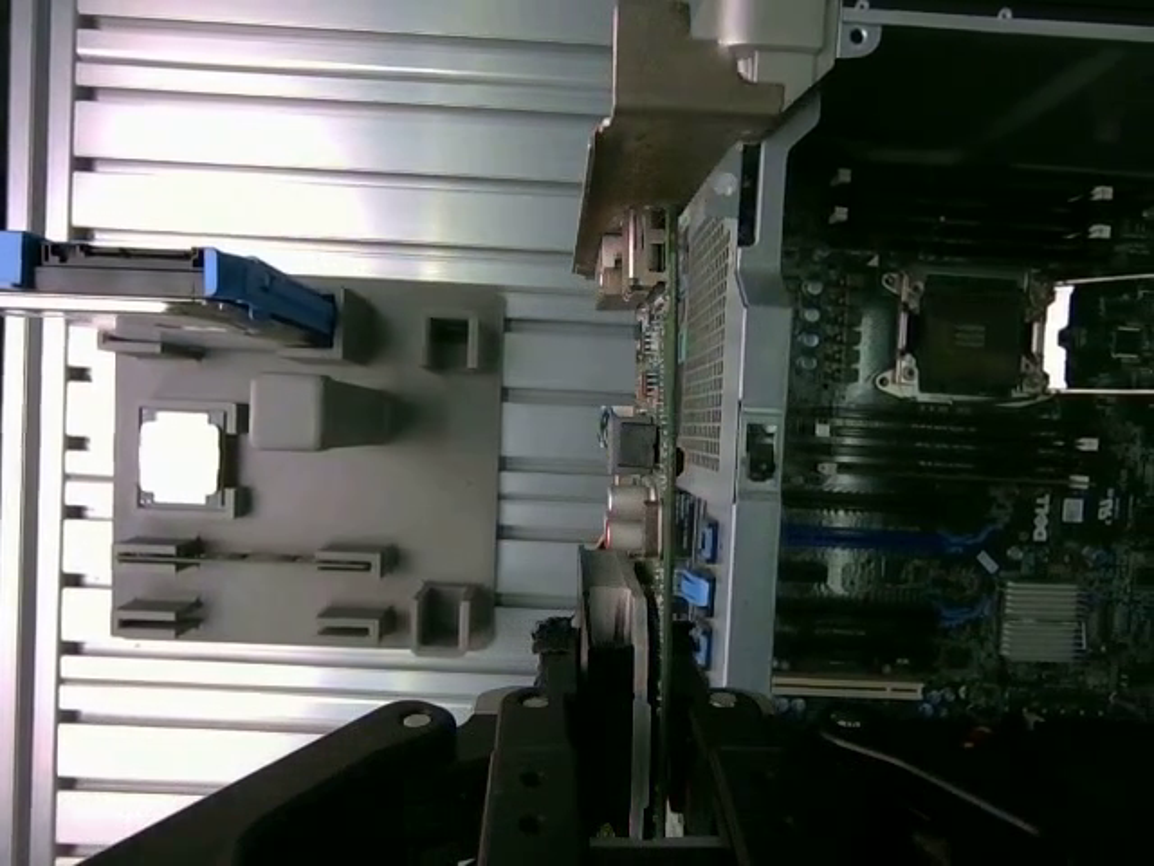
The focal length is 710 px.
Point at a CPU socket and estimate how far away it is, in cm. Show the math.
Location: (970, 323)
Opposite edges: (896, 333), (1042, 338)
Size in the image = sqrt((1042 - 896)**2 + (338 - 333)**2) = 146 px
Real size ~ 8.2 cm
Depth = focal length * real size / size in the image = 710 * 8.2 / 146 = 39.9 cm
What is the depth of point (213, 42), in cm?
40.3
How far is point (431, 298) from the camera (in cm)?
40.5
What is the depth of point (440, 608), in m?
0.393
